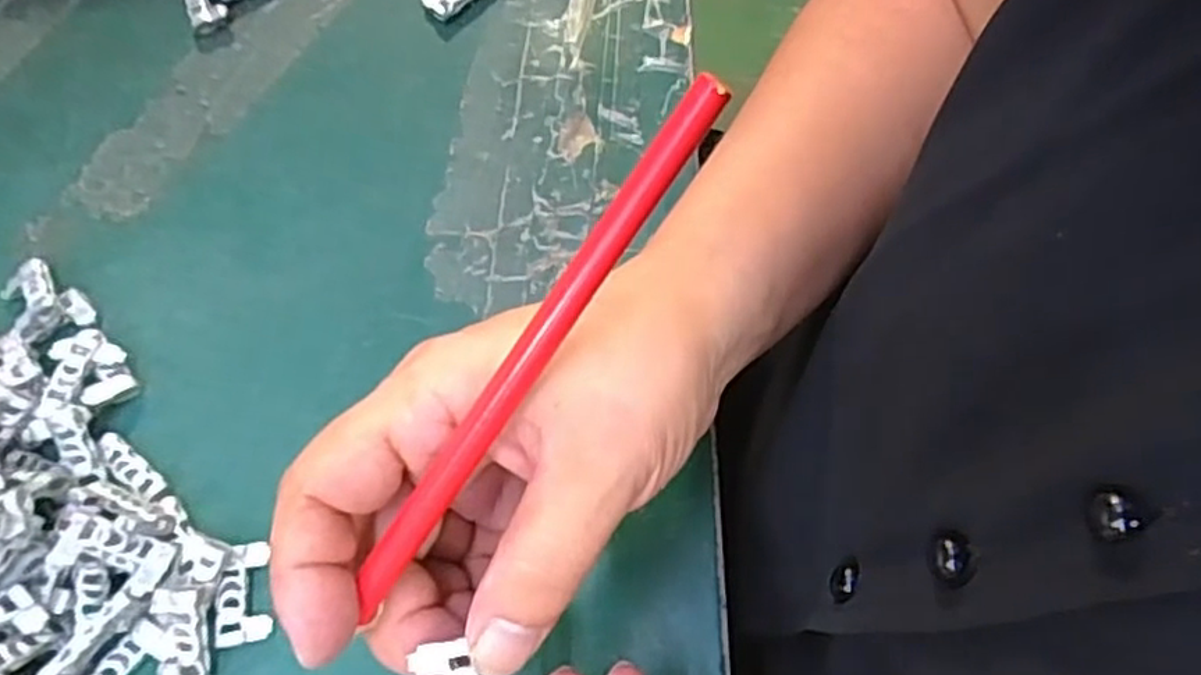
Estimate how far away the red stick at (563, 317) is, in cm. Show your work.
Opposite edges: (717, 83), (358, 608)
Physical span ≈ 14.6 cm
Apparent span = √((717 - 358)² + (608 - 83)²) = 636 px
Focal length ≈ 830 px
Depth = focal length · physical span / apparent span = 830 · 14.6 / 636 = 19.1 cm
